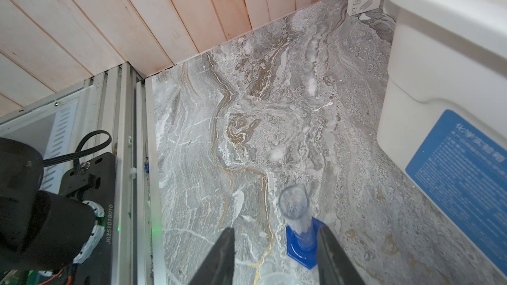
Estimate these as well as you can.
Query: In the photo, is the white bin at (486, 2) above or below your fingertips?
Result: The white bin at (486, 2) appears above the fingertips in the photo.
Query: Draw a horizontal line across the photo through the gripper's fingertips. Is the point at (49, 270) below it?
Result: Yes.
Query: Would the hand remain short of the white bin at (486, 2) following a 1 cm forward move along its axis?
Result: Yes
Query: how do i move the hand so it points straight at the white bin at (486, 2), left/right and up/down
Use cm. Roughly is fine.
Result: Roughly 9 cm to the right and 9 cm up.
